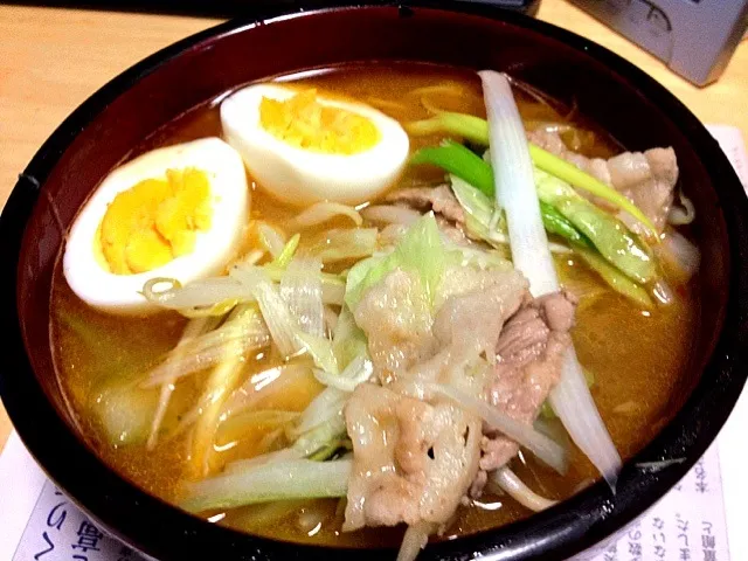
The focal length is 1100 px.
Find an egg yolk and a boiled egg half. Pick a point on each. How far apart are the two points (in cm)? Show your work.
Egg yolk: pixel (317, 125), depth ≈ 32.3 cm
Boiled egg half: pixel (312, 143), depth ≈ 31.9 cm
Offset in the image plane ≈ 0.6 cm
Depth offset = 32.3 − 31.9 = 0.4 cm
Total distance = √(offset in the image plane² + depth offset²) = √(0.6² + 0.4²) = 0.7 cm
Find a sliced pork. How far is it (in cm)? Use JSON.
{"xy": [527, 367], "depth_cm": 25.2}
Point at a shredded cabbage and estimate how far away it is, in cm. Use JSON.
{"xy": [406, 258], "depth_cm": 27.0}
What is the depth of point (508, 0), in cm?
38.3
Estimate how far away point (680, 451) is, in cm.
23.0
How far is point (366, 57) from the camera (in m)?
0.35
